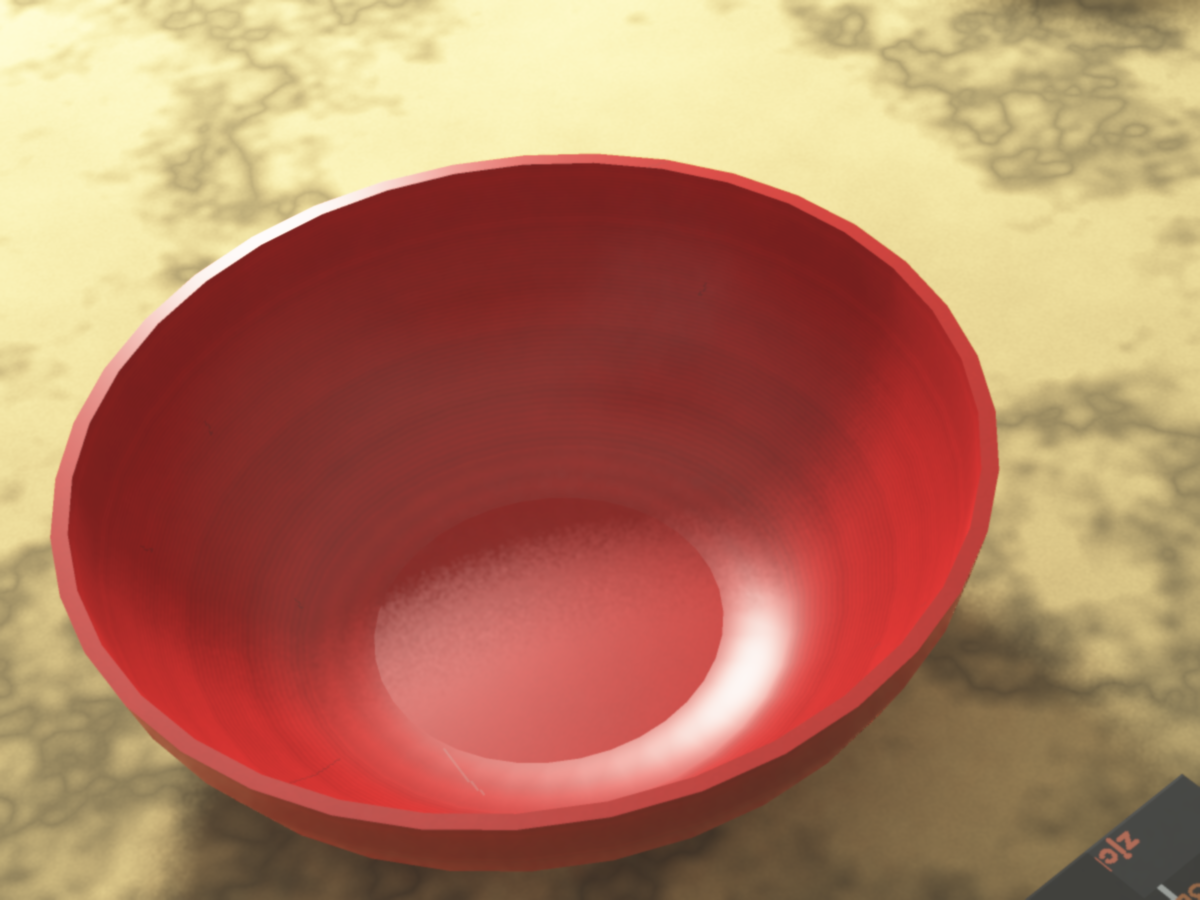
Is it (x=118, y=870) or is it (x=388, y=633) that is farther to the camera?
(x=388, y=633)

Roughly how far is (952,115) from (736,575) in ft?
0.507

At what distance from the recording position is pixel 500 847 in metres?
0.366

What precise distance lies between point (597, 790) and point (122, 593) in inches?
3.58

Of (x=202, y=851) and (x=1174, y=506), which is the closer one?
(x=202, y=851)

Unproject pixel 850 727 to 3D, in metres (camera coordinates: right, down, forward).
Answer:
(0.039, 0.043, 0.376)

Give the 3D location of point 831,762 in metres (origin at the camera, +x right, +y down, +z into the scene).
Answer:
(0.041, 0.056, 0.428)

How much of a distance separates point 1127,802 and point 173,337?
19.4 centimetres

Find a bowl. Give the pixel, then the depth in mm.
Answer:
(527,508), 473 mm

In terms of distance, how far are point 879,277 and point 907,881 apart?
0.112m

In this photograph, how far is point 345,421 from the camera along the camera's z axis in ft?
1.566

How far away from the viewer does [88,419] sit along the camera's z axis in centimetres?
43.3

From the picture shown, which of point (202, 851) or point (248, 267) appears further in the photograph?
point (248, 267)

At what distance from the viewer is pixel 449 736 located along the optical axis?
0.434 metres

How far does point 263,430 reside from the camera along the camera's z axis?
0.468m

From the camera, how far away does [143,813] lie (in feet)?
1.420

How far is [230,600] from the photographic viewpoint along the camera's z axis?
1.469ft

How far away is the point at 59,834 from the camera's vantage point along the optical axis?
0.431 meters
